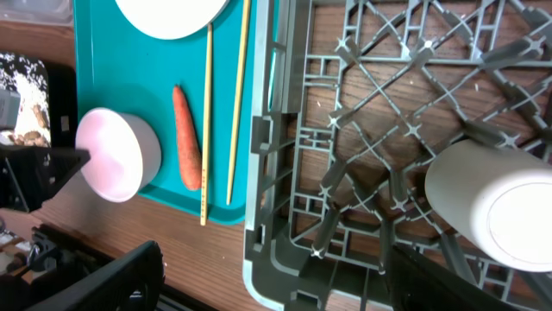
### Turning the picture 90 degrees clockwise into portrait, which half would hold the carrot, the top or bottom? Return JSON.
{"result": "top"}

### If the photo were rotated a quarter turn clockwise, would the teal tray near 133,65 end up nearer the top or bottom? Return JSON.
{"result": "top"}

